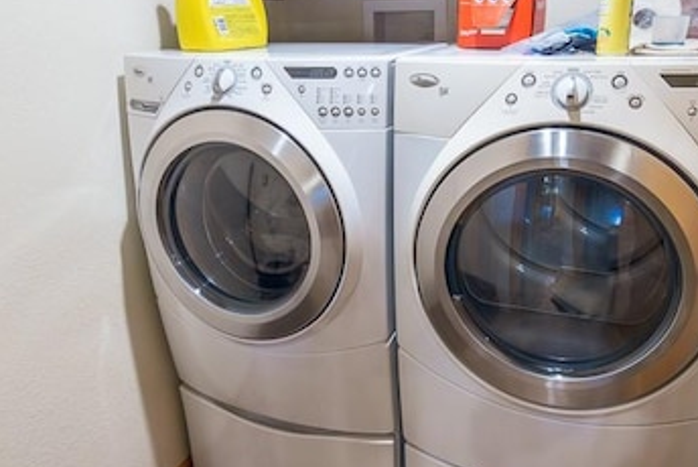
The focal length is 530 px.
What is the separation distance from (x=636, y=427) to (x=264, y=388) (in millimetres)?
841

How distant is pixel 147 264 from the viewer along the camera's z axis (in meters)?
1.46

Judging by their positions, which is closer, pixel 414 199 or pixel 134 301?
pixel 414 199

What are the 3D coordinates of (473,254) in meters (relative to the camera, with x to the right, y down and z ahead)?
(0.25, 0.04, 1.03)

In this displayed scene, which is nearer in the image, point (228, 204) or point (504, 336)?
point (504, 336)

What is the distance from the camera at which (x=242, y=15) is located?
4.25ft

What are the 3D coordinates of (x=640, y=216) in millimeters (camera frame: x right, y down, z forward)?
(510, -30, 873)

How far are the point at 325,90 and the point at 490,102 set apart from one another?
0.33 m

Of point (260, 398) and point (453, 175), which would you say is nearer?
point (453, 175)

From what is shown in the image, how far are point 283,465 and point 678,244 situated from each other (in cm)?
112

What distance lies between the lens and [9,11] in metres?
1.07

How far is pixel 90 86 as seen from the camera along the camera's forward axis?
4.09 ft

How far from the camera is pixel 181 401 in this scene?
5.39 ft

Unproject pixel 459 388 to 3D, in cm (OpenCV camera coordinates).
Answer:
(24, 33, 111)

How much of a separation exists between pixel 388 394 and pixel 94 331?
0.72 meters

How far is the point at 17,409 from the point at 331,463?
0.71 metres

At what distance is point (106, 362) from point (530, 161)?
1129 millimetres

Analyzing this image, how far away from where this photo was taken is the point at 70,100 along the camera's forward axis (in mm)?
1210

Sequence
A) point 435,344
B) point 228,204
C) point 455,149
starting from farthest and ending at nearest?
point 228,204, point 435,344, point 455,149

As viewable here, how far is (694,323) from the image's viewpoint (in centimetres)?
85

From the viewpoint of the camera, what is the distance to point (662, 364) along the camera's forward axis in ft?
2.92

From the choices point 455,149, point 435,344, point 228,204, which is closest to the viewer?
point 455,149

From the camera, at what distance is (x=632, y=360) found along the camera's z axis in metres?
0.92
